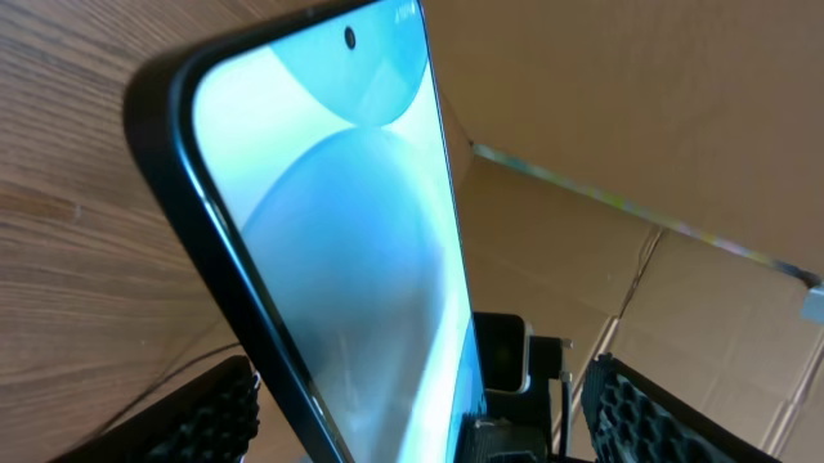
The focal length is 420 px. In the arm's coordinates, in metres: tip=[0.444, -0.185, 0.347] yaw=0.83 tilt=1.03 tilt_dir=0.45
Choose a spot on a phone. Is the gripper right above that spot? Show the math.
Phone: at (281, 116)
Going straight down, the gripper lands at: (408, 380)
Gap right in the picture ~ -0.007 m
Gap up in the picture ~ 0.065 m
Picture right, in the arm's axes = (cos(yaw), sin(yaw)) = (cos(0.83), sin(0.83)) = (0.675, 0.738)
Picture up, in the arm's axes = (-sin(yaw), cos(yaw)) = (-0.738, 0.675)
Move = gap right * picture right + gap up * picture up = -0.007 * (0.675, 0.738) + 0.065 * (-0.738, 0.675) = (-0.053, 0.039) m
Target = tip + move = (0.444, -0.185) + (-0.053, 0.039) = (0.391, -0.146) m
Distance to move = sqrt((-0.053)**2 + 0.039**2) = 0.066 m
Lined up (within 0.02 m)? 0.066 >= 0.02, so no
